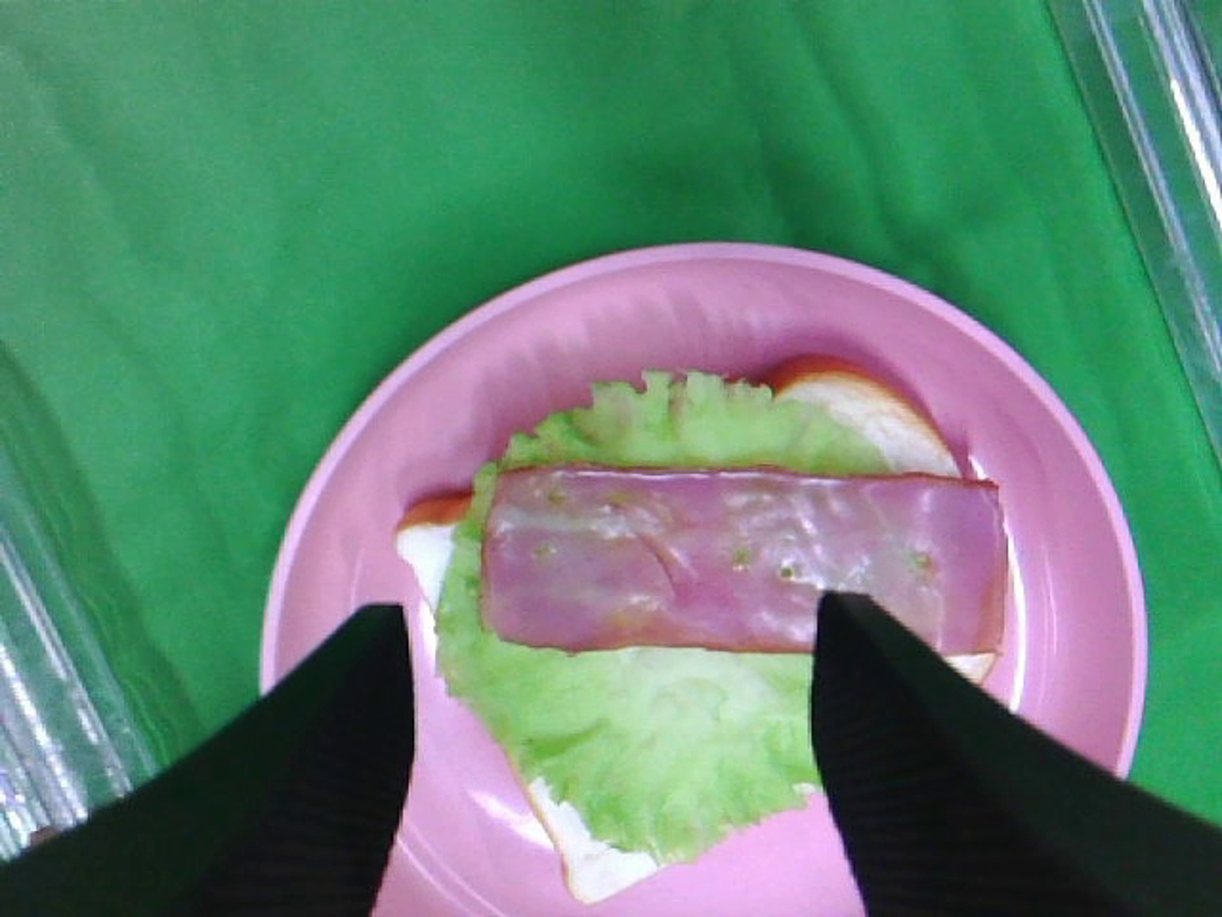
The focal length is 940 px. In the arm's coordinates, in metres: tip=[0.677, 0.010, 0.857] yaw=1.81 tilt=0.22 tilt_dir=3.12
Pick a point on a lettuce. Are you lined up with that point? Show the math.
Lettuce: at (673, 746)
Going straight down, the gripper lands at: (574, 491)
Gap right in the picture ≈ 0.025 m
Gap up in the picture ≈ -0.064 m
Picture right, in the arm's axes = (cos(yaw), sin(yaw)) = (cos(1.81), sin(1.81)) = (-0.237, 0.972)
Picture up, in the arm's axes = (-sin(yaw), cos(yaw)) = (-0.972, -0.237)
Move = gap right × picture right + gap up × picture up = 0.025 × (-0.237, 0.972) + (-0.064) × (-0.972, -0.237) = (0.056, 0.039) m
New position = tip + move = (0.677, 0.010) + (0.056, 0.039) = (0.733, 0.049) m
Length of the move = √(0.056² + 0.039²) = 0.068 m
Lined up (within 0.02 m)? 0.068 ≥ 0.02, so no
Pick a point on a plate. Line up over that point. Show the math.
Plate: at (718, 306)
Going straight down, the gripper lands at: (574, 491)
Gap right in the picture ≈ 0.034 m
Gap up in the picture ≈ 0.042 m
Picture right, in the arm's axes = (cos(yaw), sin(yaw)) = (cos(1.81), sin(1.81)) = (-0.237, 0.972)
Picture up, in the arm's axes = (-sin(yaw), cos(yaw)) = (-0.972, -0.237)
Move = gap right × picture right + gap up × picture up = 0.034 × (-0.237, 0.972) + 0.042 × (-0.972, -0.237) = (-0.049, 0.023) m
New position = tip + move = (0.677, 0.010) + (-0.049, 0.023) = (0.628, 0.033) m
Length of the move = √((-0.049)² + 0.023²) = 0.054 m
Lined up already (within 0.02 m)? 0.054 ≥ 0.02, so no
